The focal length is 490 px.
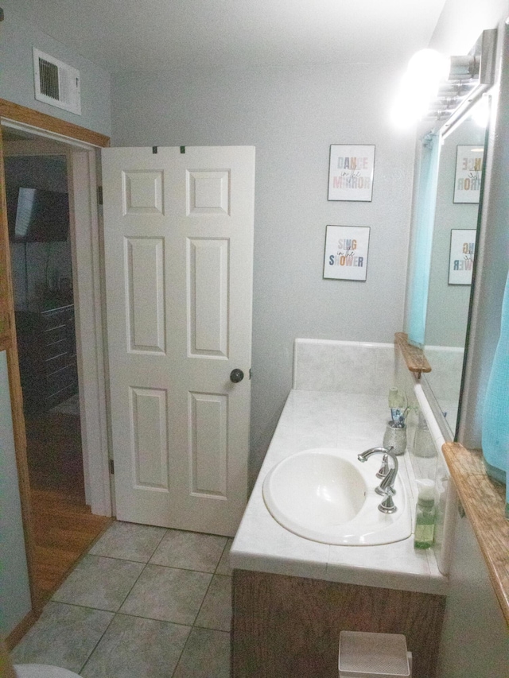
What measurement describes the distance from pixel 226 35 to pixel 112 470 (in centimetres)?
223

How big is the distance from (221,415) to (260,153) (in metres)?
1.32

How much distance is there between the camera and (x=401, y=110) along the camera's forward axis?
1.58m

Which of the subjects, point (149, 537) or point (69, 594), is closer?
point (69, 594)

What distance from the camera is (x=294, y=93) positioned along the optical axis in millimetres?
2291

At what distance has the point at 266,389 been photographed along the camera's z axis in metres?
2.59

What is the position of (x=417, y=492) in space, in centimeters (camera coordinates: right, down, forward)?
(47, 44, 139)

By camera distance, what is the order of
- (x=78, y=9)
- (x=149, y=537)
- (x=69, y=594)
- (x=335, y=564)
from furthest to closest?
(x=149, y=537)
(x=69, y=594)
(x=78, y=9)
(x=335, y=564)

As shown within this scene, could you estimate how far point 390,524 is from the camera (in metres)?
1.38

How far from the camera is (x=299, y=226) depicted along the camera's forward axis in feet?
7.88

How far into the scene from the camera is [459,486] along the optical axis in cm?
95

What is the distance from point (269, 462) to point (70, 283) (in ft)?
12.0

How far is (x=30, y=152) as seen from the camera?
2.47 m

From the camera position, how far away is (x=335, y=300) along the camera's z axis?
243 centimetres

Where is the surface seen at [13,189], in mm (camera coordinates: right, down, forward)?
(-2070, -1282, 4176)

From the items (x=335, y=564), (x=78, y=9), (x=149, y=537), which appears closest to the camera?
(x=335, y=564)

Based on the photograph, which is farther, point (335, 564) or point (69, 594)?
point (69, 594)

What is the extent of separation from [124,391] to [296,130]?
157cm

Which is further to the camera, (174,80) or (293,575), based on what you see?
(174,80)

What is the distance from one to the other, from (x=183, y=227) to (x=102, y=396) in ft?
3.36

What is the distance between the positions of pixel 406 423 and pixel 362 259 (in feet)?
2.74

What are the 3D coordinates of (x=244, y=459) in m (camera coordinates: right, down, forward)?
(-0.05, 0.62, 2.53)

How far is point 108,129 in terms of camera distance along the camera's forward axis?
2.48 metres
